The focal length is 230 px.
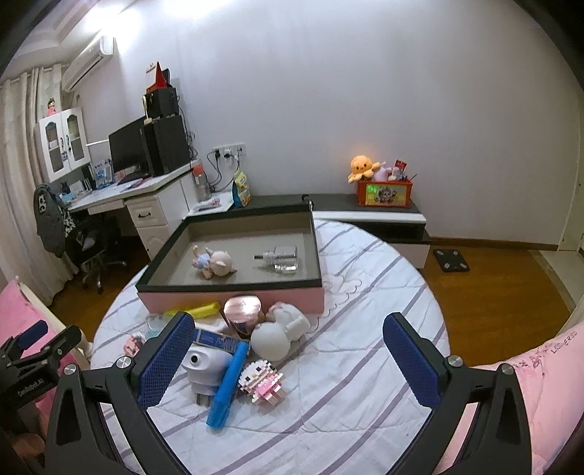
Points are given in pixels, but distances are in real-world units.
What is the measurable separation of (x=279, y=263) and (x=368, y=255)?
0.507 ft

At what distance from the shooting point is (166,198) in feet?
3.81

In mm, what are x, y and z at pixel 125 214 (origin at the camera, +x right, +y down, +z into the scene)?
(-1678, -378, 1880)

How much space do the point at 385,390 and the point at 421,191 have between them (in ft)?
4.97

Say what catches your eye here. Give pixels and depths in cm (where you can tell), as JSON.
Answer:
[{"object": "table", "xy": [365, 347], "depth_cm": 23.5}, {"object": "clear bottle", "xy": [281, 258]}, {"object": "rose-gold cup", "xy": [243, 311], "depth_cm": 24.9}, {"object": "white plug", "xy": [208, 369], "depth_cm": 19.1}, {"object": "white round toy", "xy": [277, 334], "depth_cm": 22.9}, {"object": "blue marker", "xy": [228, 387], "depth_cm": 19.0}]

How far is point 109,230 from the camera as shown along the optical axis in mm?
1505

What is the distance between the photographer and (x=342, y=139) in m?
1.25

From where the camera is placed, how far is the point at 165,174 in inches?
47.70

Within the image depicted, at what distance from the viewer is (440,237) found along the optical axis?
1467mm

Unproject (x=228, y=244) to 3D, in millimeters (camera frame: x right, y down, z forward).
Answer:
(-120, -12, 452)

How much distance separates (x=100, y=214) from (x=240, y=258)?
1924mm

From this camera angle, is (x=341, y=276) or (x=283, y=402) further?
(x=341, y=276)

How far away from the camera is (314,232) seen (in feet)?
1.19

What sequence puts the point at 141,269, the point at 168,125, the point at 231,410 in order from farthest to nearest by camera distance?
the point at 141,269
the point at 168,125
the point at 231,410

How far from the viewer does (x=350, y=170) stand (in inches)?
53.40

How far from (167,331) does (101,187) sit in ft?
8.13

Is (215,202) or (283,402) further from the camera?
(215,202)

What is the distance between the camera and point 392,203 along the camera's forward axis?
1209 mm
